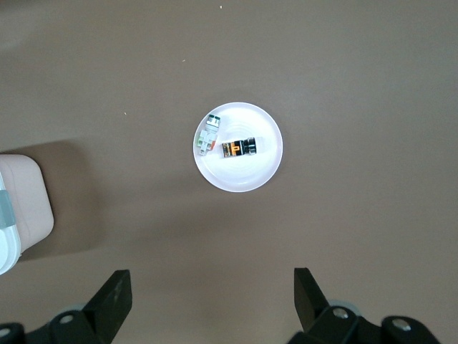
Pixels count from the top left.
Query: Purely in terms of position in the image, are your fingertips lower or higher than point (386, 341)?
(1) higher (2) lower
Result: 1
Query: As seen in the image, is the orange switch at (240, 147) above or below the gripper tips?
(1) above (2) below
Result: 1
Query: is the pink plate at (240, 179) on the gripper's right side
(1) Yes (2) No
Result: 1
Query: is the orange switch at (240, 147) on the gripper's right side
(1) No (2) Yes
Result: 2
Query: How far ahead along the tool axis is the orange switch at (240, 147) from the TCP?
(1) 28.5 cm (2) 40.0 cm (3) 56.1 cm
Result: 2
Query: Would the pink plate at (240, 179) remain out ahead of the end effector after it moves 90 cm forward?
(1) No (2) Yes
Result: 1
